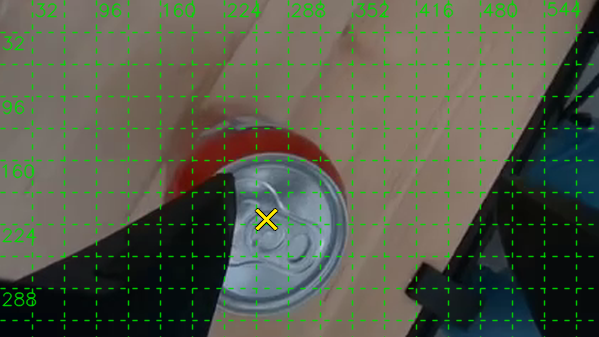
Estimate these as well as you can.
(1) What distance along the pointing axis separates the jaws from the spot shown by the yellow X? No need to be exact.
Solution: 3 centimeters
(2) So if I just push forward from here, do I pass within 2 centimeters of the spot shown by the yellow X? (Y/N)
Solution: N
